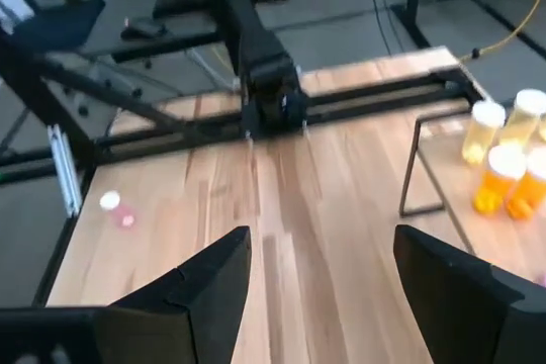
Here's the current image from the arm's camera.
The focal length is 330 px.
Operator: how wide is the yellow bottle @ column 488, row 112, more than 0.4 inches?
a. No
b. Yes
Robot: b
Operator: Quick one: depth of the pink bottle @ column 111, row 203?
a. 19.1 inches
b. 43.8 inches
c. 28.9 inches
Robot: a
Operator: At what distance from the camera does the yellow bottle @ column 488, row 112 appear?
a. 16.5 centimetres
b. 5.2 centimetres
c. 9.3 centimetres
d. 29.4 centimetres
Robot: d
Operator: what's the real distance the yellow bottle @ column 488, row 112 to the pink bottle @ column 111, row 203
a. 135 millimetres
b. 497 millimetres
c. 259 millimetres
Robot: b
